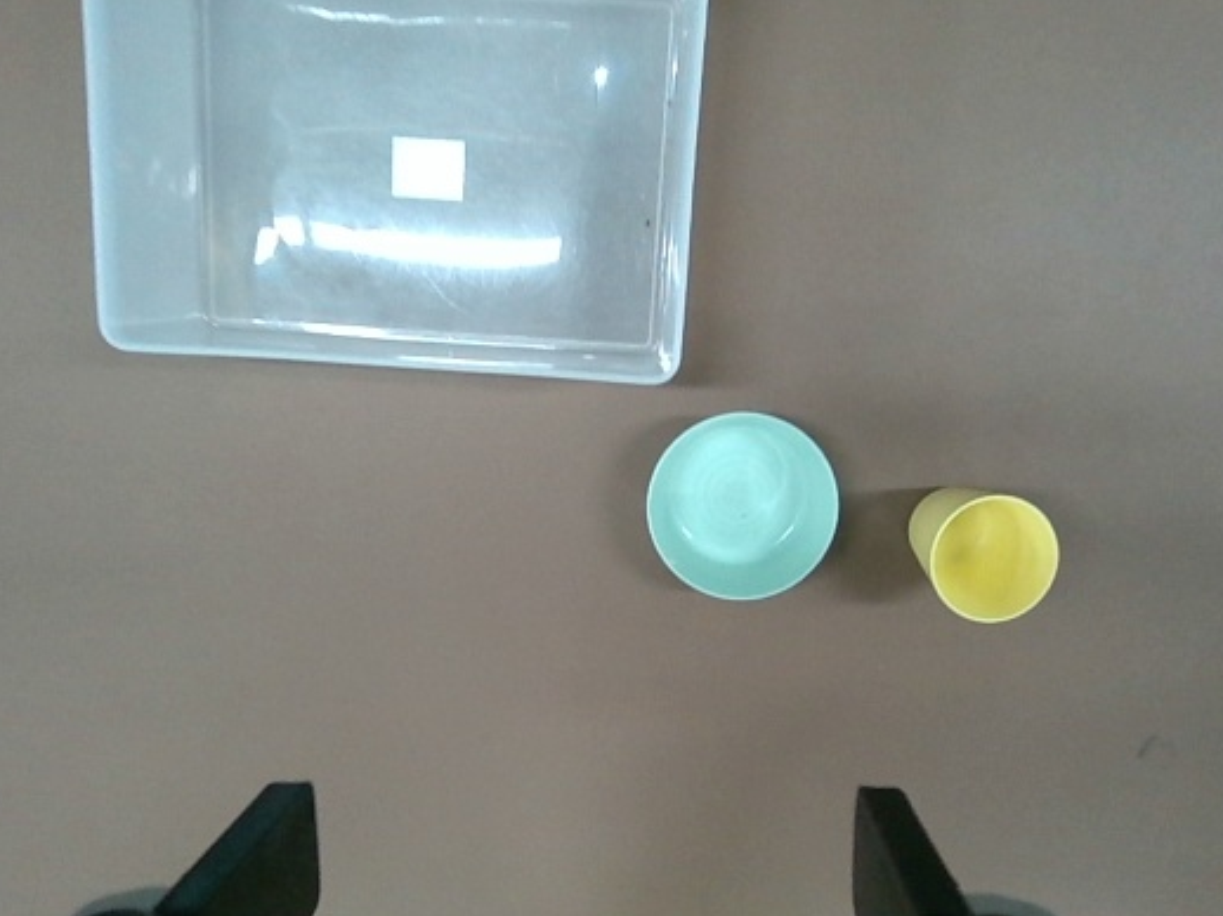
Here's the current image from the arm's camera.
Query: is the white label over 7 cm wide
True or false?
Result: False
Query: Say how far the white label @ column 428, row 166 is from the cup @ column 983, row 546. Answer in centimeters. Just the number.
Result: 43.7
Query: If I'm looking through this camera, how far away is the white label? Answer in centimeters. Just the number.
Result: 57.4
